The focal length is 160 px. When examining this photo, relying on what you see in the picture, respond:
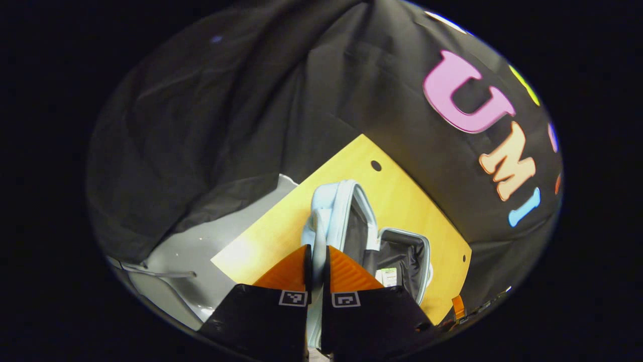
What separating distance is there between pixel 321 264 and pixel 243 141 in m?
0.728

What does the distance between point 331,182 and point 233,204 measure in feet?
2.691

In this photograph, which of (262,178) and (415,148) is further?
(262,178)

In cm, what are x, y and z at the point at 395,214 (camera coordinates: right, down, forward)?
(26.0, 12.4, 51.1)

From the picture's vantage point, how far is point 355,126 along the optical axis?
2.189 ft

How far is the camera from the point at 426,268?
331mm

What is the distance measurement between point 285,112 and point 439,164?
74.5cm

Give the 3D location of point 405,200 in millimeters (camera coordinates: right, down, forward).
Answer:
(328, 78, 566)

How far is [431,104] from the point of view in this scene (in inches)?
15.07

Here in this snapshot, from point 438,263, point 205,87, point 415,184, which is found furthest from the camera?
point 415,184

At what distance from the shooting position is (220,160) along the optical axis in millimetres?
645

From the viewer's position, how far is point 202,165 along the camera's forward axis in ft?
1.895

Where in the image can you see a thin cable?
(159, 275)

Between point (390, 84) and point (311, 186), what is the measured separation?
49.7cm

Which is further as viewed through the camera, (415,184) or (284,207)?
(415,184)

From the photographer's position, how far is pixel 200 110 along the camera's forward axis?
0.375m

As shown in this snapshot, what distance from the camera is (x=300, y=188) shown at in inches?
16.65

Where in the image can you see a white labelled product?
[387,276]

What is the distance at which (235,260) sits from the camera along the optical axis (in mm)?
263
